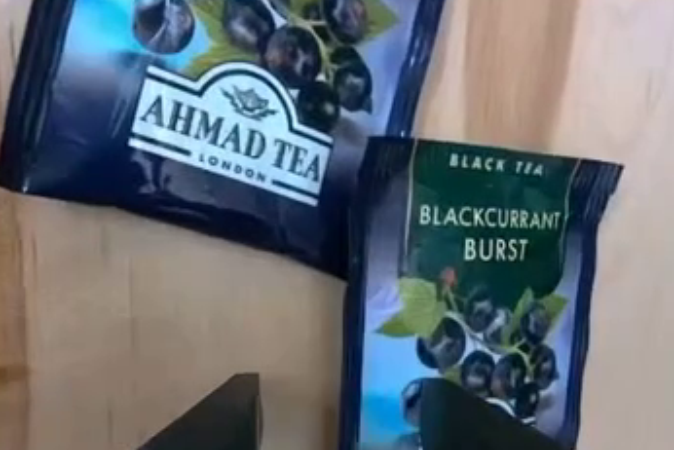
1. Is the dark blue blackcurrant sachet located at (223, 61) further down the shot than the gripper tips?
no
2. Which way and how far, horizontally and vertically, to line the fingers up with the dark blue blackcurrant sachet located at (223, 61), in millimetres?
21 millimetres left, then 57 millimetres up
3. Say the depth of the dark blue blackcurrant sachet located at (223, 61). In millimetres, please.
97 millimetres
